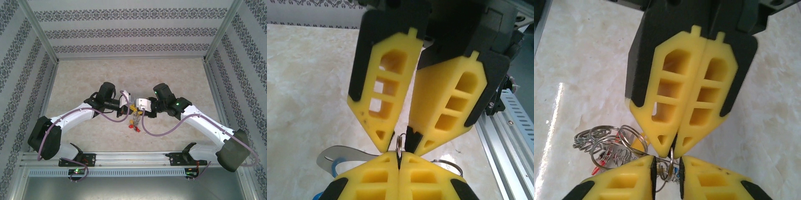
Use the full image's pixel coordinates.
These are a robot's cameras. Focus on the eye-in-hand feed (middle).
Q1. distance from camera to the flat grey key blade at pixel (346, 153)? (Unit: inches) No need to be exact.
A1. It's 11 in away.

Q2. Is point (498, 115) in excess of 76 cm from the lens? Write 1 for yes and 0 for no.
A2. 0

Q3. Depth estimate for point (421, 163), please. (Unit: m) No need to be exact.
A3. 0.08 m, roughly.

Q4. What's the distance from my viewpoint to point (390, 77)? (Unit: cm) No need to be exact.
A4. Point (390, 77) sits about 7 cm away.

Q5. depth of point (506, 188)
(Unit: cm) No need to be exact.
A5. Roughly 26 cm from the viewpoint.

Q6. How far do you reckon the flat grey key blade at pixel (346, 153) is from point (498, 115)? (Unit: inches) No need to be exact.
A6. About 12 in apart.

